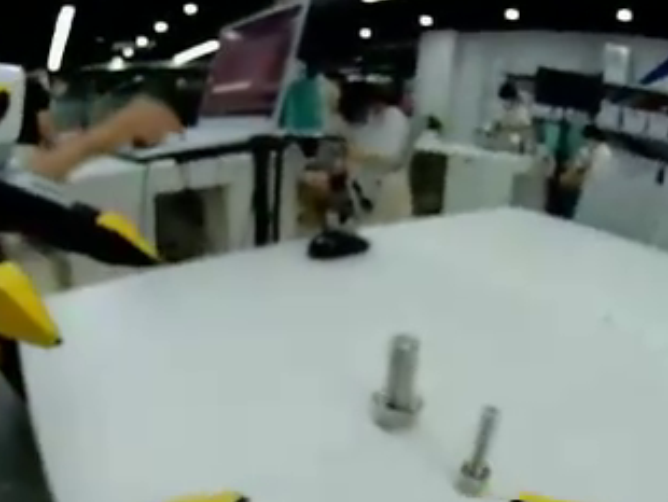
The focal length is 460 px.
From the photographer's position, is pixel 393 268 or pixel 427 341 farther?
pixel 393 268

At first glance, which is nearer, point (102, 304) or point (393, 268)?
point (102, 304)

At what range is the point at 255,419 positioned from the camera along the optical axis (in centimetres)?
31.0

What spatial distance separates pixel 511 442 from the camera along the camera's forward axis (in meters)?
0.285

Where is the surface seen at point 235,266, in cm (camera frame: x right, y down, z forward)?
(-13.8, 2.0, 63.4)

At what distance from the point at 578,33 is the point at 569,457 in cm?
430.2

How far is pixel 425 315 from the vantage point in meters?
0.491

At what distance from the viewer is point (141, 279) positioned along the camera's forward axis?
1.869 ft

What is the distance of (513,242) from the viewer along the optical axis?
83.6 cm

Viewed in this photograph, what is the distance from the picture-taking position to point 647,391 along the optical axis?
340 mm

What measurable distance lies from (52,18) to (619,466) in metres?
5.036

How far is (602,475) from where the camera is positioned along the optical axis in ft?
0.800

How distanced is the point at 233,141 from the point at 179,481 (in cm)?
53.9

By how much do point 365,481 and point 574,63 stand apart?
4281 mm

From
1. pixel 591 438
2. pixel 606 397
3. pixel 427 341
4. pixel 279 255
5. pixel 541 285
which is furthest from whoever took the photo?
pixel 279 255

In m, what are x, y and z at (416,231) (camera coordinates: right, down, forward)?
(0.156, -0.038, 0.857)

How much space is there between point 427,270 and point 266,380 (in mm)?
352

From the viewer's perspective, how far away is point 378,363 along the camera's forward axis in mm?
391

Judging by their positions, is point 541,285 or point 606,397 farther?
point 541,285

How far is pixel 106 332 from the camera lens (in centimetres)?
42.5

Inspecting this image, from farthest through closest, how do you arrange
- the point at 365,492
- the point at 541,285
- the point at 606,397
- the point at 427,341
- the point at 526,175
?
the point at 526,175, the point at 541,285, the point at 427,341, the point at 606,397, the point at 365,492

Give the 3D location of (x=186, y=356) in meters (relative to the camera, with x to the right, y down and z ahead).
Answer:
(-0.134, 0.093, 0.390)

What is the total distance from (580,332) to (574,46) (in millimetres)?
4045
